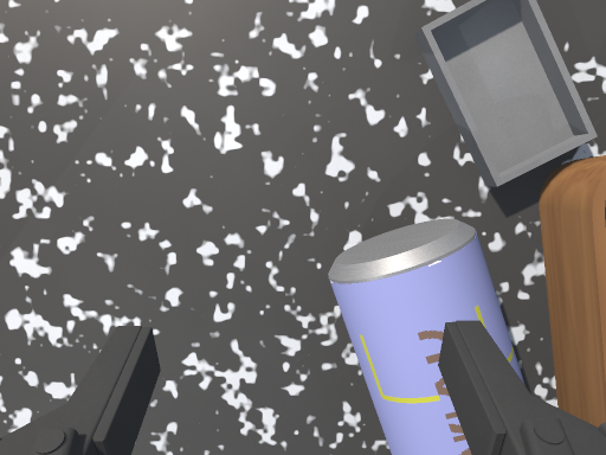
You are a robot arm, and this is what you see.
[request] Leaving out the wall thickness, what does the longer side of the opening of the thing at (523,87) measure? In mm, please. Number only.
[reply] 60
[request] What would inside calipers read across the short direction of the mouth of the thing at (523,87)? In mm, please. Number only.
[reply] 35
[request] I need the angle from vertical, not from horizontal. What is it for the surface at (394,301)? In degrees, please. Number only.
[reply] 72
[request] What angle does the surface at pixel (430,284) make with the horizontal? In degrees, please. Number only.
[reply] 5
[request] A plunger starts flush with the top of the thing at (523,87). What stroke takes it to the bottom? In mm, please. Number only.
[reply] 10
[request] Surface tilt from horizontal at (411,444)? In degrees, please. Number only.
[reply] 44
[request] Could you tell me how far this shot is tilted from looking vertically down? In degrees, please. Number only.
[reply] 7
